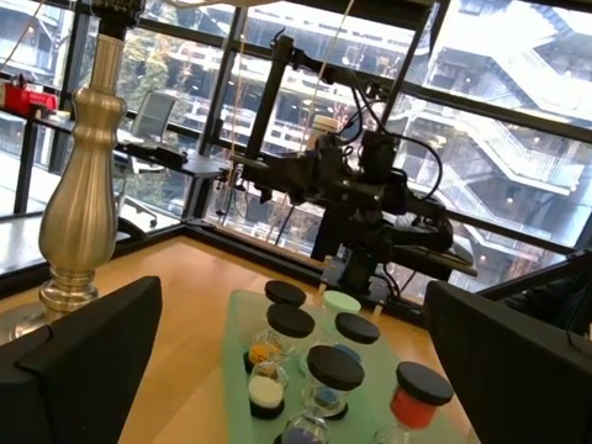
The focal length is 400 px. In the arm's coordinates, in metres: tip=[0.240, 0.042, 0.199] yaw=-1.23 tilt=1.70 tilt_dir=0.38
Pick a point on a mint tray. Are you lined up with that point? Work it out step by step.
Mint tray: pixel (369, 417)
Spot straight below the gripper: below the image
Offset right in the image ~ 0.185 m
Offset up in the image ~ 0.270 m
Image right, in the arm's axes = (cos(yaw), sin(yaw)) = (cos(-1.23), sin(-1.23)) = (0.334, -0.942)
Image up, in the arm's axes = (-sin(yaw), cos(yaw)) = (0.942, 0.334)
Move = offset right * image right + offset up * image up = 0.185 * (0.334, -0.942) + 0.270 * (0.942, 0.334) = (0.316, -0.084) m
New position = tip + move = (0.240, 0.042) + (0.316, -0.084) = (0.556, -0.042) m
Length of the move = sqrt(0.316**2 + (-0.084)**2) = 0.327 m
Lined up (within 0.02 m)? 0.327 >= 0.02, so no
